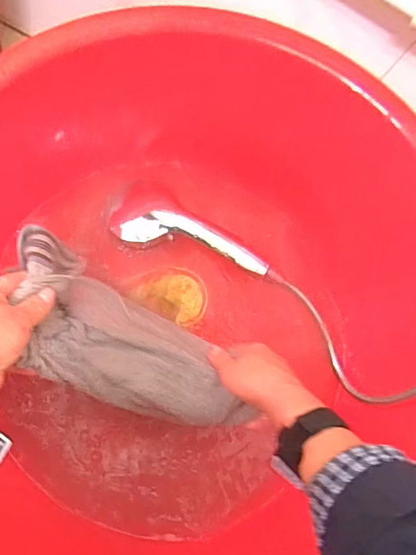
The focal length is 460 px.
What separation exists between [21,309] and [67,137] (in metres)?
0.259

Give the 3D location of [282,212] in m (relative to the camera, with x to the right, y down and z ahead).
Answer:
(0.091, -0.078, 0.672)

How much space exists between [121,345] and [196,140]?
0.961ft

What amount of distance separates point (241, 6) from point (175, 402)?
15.94 inches

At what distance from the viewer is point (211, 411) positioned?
493mm

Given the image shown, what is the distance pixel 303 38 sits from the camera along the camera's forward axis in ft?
1.787

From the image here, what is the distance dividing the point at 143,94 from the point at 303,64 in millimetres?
174

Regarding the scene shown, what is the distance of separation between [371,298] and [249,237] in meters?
0.178

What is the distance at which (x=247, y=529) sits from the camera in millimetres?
541

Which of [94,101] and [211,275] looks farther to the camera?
[211,275]

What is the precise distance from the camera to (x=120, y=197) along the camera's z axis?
629mm

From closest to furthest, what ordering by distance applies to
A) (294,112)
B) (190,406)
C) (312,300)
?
1. (190,406)
2. (294,112)
3. (312,300)

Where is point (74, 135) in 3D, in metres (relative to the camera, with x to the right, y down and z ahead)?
(-0.158, -0.157, 0.554)

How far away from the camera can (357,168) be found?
1.968ft

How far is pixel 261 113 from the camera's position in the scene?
61.1cm

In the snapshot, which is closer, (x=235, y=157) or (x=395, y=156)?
(x=395, y=156)

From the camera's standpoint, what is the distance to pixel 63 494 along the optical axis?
0.492 meters

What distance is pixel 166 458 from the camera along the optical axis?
1.785ft

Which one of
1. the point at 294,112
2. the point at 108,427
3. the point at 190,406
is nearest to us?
the point at 190,406

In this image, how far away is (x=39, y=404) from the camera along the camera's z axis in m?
0.517

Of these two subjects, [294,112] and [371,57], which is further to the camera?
[294,112]

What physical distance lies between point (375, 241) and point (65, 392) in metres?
0.416

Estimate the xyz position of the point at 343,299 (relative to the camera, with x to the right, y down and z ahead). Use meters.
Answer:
(0.173, 0.038, 0.660)
